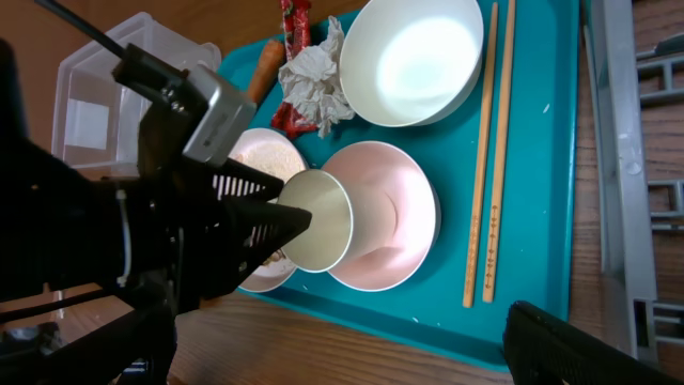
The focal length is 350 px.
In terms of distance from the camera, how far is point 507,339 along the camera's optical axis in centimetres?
9.5

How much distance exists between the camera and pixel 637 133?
0.143m

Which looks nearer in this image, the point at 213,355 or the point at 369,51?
the point at 369,51

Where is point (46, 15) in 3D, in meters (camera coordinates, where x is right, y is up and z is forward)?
(-0.657, 0.395, 0.774)

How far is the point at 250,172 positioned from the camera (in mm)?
256

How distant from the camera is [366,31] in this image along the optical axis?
0.292 metres

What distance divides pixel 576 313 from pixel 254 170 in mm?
245

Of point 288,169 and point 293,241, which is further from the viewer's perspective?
point 288,169

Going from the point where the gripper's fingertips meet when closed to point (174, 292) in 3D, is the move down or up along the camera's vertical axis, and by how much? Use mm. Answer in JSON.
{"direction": "down", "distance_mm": 22}

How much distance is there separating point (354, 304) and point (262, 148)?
0.204 meters

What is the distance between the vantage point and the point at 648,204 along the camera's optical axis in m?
0.141

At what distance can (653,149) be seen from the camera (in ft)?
0.709

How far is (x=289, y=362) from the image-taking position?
0.383 m

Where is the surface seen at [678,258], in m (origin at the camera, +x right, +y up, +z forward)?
(0.202, -0.040, 0.205)

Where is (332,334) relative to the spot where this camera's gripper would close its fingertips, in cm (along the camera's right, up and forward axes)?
(-0.6, -11.0, 25.6)

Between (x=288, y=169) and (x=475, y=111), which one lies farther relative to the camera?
(x=288, y=169)

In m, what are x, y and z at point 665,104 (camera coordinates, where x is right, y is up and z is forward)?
(0.203, 0.054, 0.214)

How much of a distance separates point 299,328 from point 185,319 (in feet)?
0.733

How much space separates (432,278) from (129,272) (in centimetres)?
22.1

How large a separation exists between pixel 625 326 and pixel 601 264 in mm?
81

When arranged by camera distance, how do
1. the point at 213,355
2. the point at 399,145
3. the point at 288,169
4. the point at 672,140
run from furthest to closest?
the point at 213,355 → the point at 288,169 → the point at 399,145 → the point at 672,140

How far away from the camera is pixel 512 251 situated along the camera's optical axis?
0.257 meters

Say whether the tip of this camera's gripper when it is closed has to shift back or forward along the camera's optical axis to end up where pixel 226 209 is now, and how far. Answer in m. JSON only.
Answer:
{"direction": "forward", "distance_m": 0.104}

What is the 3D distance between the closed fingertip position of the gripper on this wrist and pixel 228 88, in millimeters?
131

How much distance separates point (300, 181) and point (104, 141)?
560 millimetres

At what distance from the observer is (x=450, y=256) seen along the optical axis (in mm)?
284

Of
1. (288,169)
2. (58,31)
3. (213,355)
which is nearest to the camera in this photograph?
(288,169)
